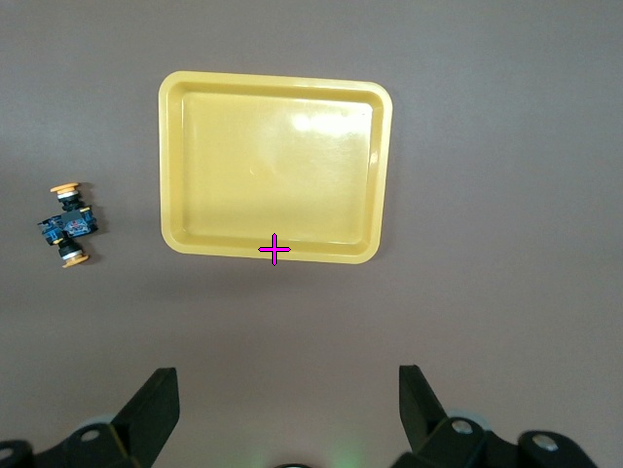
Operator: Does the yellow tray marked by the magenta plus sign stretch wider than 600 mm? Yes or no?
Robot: No
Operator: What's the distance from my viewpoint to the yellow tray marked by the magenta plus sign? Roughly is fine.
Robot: 578 mm
